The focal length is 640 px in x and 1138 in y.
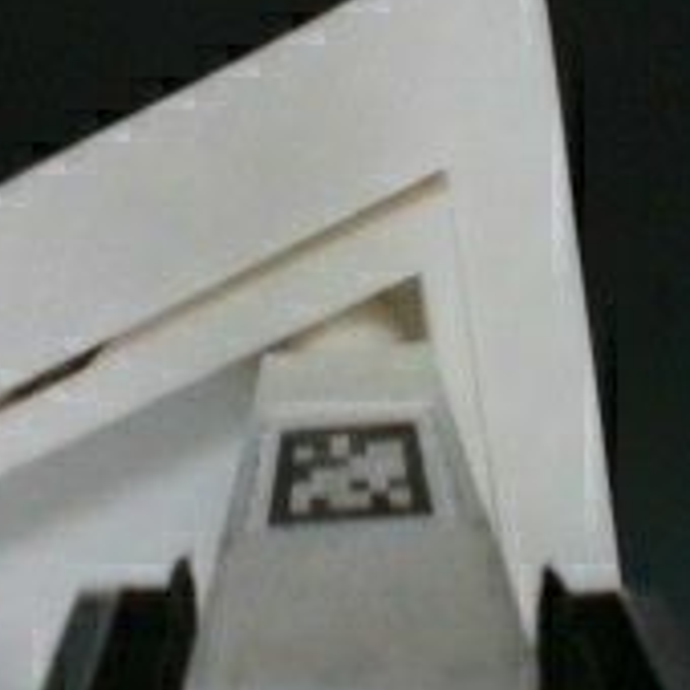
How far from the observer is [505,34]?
11.2 cm

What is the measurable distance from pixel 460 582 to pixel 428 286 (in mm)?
57

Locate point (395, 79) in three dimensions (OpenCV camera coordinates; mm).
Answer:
(9, -27, 113)

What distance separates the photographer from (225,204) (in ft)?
0.380

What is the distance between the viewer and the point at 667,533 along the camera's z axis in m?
0.152

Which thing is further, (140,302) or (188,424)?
(188,424)

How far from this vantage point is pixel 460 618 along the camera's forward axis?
0.061 m

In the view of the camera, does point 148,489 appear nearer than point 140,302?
No

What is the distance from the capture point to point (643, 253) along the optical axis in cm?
14.4

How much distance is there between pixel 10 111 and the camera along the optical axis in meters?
0.139

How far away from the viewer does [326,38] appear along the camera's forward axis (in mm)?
112

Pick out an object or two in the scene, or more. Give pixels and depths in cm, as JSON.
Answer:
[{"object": "leg", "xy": [359, 562], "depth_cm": 6.8}]

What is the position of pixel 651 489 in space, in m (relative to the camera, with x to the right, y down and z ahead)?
(0.070, 0.019, 0.151)

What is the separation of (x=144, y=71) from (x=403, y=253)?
63 millimetres

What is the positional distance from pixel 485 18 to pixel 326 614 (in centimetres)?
7.3

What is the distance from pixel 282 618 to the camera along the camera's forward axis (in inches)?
2.44

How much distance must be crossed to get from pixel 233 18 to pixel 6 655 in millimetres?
101
